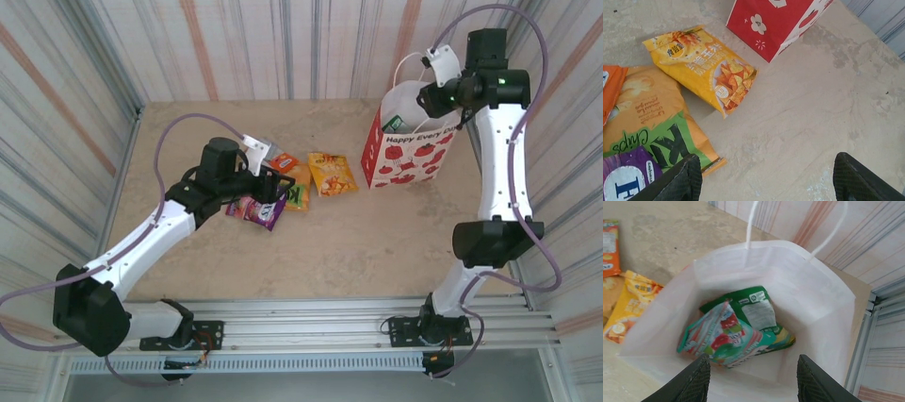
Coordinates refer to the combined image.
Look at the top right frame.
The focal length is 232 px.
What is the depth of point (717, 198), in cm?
28.7
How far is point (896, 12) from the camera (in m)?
0.625
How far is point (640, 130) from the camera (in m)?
0.259
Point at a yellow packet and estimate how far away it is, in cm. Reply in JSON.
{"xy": [704, 65], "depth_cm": 32.9}
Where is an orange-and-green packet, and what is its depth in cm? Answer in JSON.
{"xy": [648, 127], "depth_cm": 26.2}
